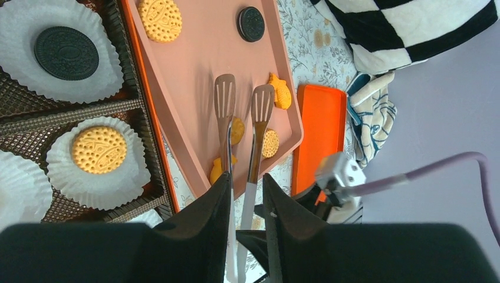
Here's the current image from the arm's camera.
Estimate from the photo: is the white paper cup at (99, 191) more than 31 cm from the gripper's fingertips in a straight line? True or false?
false
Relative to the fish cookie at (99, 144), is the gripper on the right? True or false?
true
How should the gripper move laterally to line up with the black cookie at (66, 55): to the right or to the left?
left
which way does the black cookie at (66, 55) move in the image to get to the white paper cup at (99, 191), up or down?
down
